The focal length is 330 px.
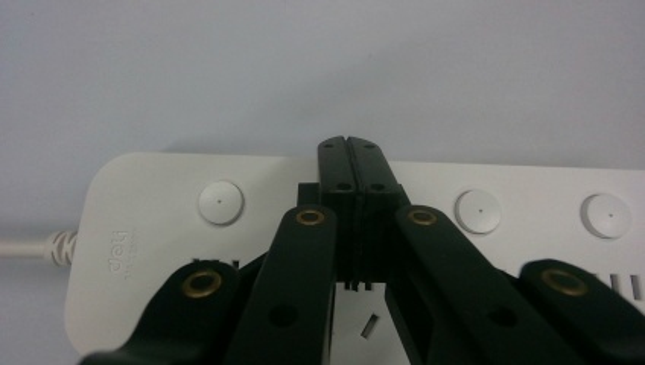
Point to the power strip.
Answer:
(487, 251)

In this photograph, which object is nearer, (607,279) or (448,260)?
(448,260)

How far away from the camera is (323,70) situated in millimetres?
155

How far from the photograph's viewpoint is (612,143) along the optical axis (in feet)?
0.481

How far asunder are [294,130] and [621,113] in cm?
15.0

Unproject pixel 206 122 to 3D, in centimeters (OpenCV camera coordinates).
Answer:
(-5.3, -2.7, 15.0)

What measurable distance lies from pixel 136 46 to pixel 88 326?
0.126 meters

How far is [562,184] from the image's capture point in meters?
0.112

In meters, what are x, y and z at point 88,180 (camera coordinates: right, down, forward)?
(-0.102, -0.001, 0.143)

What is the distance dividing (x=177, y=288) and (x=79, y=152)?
124 mm

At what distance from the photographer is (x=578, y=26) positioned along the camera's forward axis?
16.1 cm

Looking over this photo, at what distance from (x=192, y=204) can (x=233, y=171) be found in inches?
0.68

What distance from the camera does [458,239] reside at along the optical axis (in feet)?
0.226

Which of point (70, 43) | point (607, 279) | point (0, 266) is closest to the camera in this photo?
point (607, 279)

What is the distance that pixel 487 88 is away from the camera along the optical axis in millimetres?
153

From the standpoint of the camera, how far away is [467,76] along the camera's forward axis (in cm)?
15.5

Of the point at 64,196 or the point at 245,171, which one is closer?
the point at 245,171

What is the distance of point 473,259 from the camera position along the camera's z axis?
6.3 centimetres
